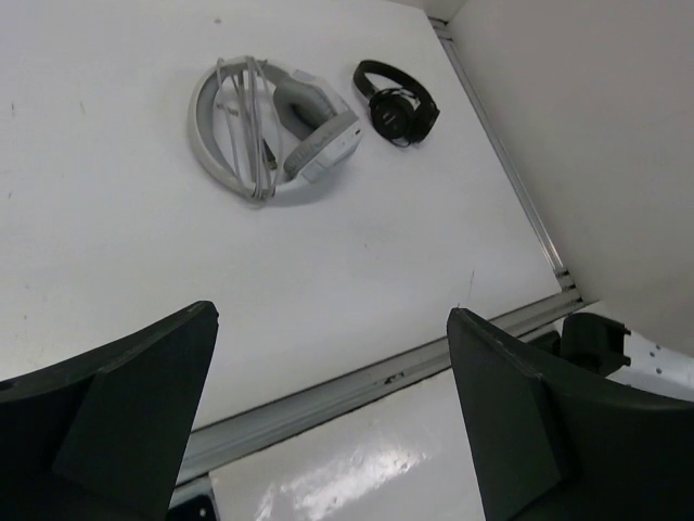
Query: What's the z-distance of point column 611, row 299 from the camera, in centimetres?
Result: 83.3 centimetres from the camera.
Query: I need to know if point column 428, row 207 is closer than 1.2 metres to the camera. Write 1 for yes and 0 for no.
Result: 1
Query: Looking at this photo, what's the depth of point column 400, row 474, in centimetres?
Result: Point column 400, row 474 sits about 49.8 centimetres away.
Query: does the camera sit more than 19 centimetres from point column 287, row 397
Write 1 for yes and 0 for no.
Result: 1
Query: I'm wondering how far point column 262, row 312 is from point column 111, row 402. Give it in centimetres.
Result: Estimated: 41.3 centimetres.
